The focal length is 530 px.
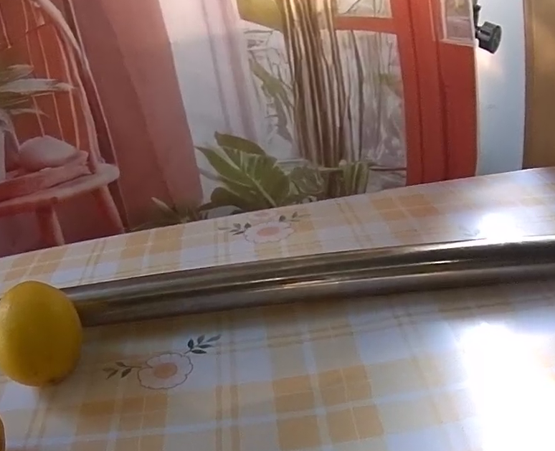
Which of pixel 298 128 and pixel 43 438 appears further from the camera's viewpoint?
pixel 298 128

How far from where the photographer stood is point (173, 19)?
0.634 meters

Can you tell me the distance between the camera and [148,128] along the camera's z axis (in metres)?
0.704

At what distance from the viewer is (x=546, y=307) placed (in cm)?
30.1

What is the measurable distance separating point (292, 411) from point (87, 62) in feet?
1.850

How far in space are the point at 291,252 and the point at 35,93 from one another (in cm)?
47.4

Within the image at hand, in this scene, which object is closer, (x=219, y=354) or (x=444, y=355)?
(x=444, y=355)

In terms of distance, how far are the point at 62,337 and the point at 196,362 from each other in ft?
0.250

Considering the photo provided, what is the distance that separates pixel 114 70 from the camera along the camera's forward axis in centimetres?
66.2

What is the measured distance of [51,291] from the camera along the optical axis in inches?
10.98

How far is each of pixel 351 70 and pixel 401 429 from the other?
51.9cm

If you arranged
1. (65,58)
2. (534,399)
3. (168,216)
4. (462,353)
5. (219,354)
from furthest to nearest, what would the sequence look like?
(168,216)
(65,58)
(219,354)
(462,353)
(534,399)

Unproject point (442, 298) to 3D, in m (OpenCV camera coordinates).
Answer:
(0.102, 0.040, 0.316)

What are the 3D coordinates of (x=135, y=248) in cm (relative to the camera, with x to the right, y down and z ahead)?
(-11.4, 1.7, 42.5)

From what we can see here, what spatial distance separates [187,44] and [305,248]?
382mm

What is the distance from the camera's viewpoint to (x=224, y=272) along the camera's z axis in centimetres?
32.0

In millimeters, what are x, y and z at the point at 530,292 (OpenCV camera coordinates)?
(163, 33, 315)

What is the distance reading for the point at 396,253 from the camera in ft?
1.052

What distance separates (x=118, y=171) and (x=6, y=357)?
49.9 centimetres

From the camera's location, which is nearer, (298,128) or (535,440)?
(535,440)

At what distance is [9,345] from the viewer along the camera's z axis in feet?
0.837

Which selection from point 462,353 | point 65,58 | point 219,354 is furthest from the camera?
point 65,58

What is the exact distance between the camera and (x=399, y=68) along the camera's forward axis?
656mm
